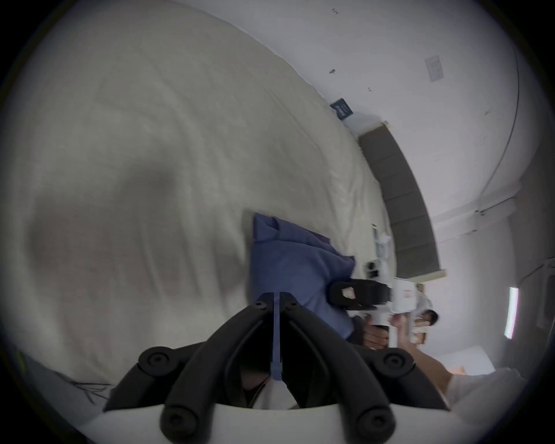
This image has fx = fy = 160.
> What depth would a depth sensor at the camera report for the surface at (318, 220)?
~286mm
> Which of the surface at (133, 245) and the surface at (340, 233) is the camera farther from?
The surface at (340, 233)
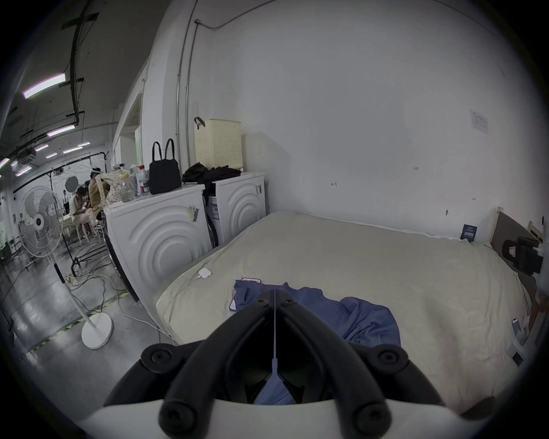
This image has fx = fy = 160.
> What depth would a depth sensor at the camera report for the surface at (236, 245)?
~861mm
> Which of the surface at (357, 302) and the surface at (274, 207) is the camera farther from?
The surface at (274, 207)
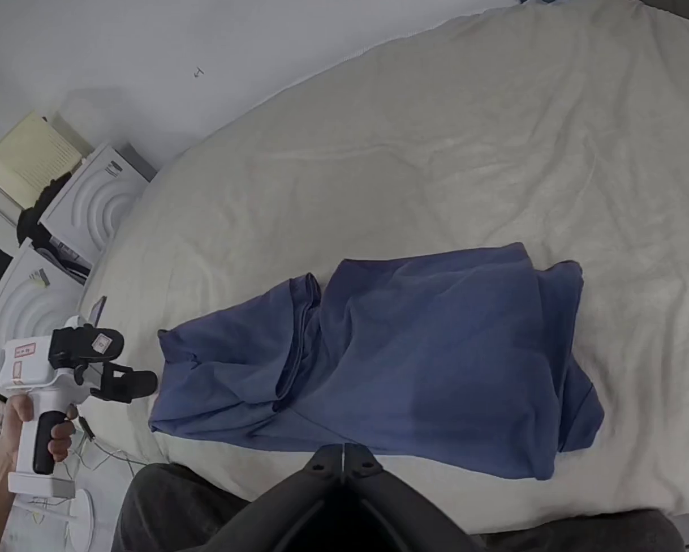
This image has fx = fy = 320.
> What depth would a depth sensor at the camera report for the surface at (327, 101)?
~655mm
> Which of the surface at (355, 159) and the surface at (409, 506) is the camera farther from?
The surface at (355, 159)
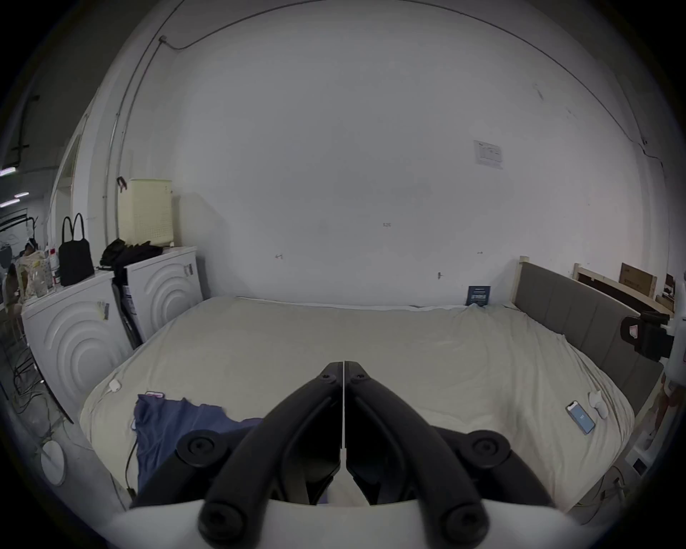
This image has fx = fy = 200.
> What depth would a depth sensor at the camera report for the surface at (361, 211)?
~1084mm
